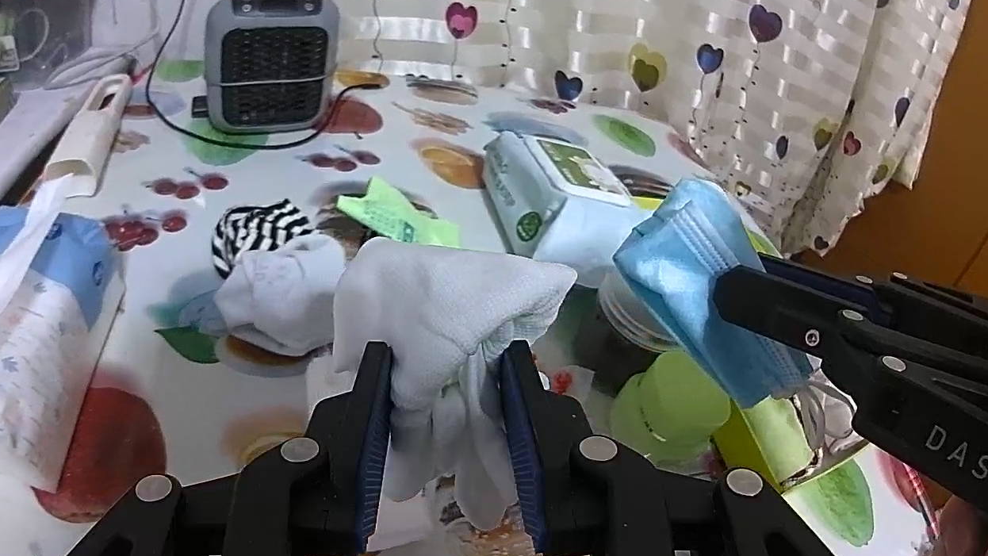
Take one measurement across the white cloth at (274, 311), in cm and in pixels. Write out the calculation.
Actual size ~ 6.0 cm
Endpoints: (268, 350), (285, 243)
Size in the image = sqrt((285 - 268)**2 + (350 - 243)**2) = 108 px
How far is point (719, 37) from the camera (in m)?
0.606
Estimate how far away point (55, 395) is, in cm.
16.4
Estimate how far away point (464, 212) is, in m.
0.402
